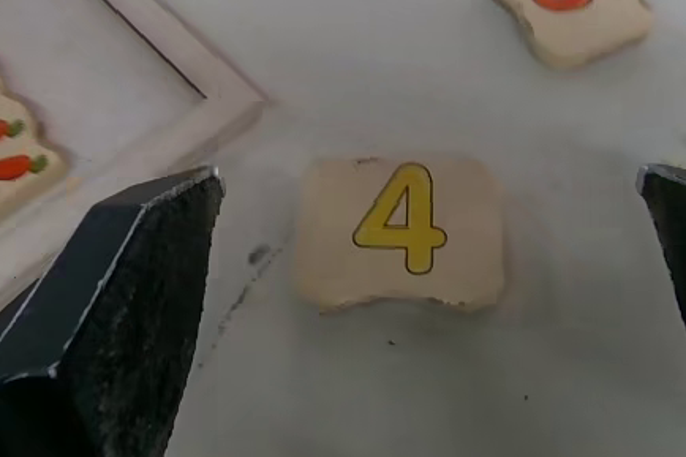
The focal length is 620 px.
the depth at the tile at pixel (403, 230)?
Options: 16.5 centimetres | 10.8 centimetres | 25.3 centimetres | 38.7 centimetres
10.8 centimetres
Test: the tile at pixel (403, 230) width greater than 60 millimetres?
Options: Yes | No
No
